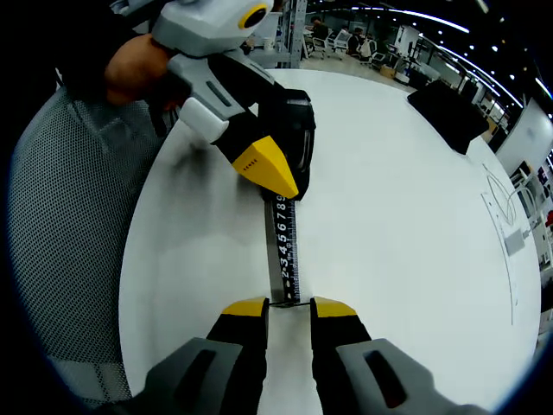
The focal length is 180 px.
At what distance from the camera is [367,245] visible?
15.0 centimetres

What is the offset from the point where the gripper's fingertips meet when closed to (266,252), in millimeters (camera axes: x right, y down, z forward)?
(-18, -29, 19)

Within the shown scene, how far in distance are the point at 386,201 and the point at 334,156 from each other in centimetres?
8.0

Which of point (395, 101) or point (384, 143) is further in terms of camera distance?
point (395, 101)

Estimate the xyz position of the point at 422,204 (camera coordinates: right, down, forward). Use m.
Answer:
(0.170, -0.009, 0.178)

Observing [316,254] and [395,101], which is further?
[395,101]

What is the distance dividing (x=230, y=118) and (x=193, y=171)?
0.363 feet

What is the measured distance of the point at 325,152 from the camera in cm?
20.8

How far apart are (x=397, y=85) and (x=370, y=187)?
15.137ft

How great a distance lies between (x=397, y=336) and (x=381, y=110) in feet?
1.250

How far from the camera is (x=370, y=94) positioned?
0.334 metres

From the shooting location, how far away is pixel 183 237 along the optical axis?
147 millimetres

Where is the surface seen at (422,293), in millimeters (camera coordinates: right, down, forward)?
(134, 78, 126)

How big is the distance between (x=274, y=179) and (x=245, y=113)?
0.050 m

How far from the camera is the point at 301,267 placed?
140 mm

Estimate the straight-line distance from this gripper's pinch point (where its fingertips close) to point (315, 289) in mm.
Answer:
22

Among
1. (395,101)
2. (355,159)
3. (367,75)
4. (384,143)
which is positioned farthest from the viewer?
(367,75)

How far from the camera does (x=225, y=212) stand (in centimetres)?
16.2

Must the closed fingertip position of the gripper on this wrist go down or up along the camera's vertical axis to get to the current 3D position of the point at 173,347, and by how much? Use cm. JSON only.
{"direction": "down", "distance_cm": 4.7}

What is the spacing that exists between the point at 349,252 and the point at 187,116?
0.162m

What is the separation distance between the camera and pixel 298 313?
0.398 feet

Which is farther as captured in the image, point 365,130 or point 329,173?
point 365,130

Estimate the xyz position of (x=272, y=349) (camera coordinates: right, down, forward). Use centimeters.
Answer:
(-0.8, 10.0, 10.6)

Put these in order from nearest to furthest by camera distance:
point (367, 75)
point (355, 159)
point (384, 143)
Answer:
point (355, 159) → point (384, 143) → point (367, 75)

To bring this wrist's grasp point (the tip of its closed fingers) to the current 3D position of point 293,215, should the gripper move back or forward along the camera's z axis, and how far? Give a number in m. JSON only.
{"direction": "forward", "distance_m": 0.023}

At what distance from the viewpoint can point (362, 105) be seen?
0.294 m

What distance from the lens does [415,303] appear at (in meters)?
0.122
